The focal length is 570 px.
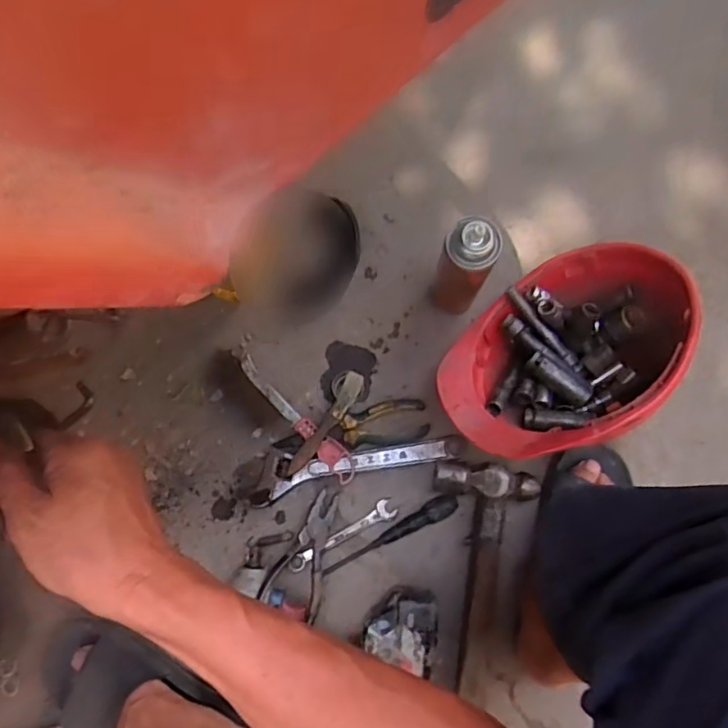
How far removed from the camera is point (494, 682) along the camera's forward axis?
0.66m

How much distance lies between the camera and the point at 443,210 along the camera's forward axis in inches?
30.69

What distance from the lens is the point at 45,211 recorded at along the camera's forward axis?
0.426 feet

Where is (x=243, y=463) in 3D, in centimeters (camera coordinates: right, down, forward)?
(-15.0, 12.4, 70.9)

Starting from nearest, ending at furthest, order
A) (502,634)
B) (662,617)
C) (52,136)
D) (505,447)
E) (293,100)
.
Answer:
(52,136) → (293,100) → (662,617) → (505,447) → (502,634)

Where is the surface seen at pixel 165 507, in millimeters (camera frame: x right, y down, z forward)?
(-245, 176, 703)

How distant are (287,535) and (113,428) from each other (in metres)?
0.26

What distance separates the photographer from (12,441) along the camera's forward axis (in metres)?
0.35

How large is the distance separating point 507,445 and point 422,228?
32.8 centimetres

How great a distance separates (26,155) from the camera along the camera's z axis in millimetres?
121

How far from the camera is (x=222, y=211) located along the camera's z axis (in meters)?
0.17

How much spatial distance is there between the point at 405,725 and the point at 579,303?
1.770ft

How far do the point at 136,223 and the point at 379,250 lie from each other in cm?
63.3

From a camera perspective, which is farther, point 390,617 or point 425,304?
point 425,304

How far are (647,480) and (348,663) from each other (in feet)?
1.81

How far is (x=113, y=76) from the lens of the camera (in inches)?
4.84

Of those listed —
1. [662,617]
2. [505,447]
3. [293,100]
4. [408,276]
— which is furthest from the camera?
[408,276]

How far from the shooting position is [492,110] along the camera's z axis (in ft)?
2.66

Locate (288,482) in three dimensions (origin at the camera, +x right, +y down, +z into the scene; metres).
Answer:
(-0.091, 0.144, 0.694)

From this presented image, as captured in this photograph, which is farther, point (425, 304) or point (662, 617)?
point (425, 304)

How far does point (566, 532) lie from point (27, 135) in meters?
0.46

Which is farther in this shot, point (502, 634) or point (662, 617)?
point (502, 634)

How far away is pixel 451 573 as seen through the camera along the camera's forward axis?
0.70 metres
